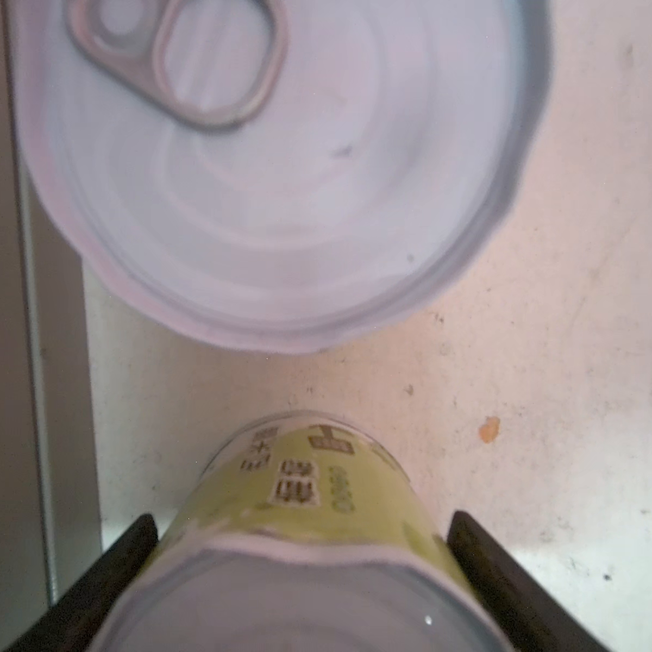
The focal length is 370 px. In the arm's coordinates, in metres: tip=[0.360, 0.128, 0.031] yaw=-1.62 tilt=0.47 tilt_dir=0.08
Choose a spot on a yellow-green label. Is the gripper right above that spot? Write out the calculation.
Yellow-green label: at (301, 481)
Spot straight below the gripper: (296, 495)
Error right in the picture ≈ 0.003 m
Error up in the picture ≈ 0.020 m
Picture right, in the arm's axes = (cos(yaw), sin(yaw)) = (cos(-1.62), sin(-1.62)) = (-0.049, -0.999)
Picture up, in the arm's axes = (-sin(yaw), cos(yaw)) = (0.999, -0.049)
Move = error right · picture right + error up · picture up = 0.003 · (-0.049, -0.999) + 0.020 · (0.999, -0.049) = (0.020, -0.004) m
Goal = tip + move = (0.360, 0.128) + (0.020, -0.004) = (0.380, 0.124) m
Length of the move = √(0.020² + (-0.004)²) = 0.02040 m
Lined up (within 0.02 m)? 0.02040 ≥ 0.02, so no
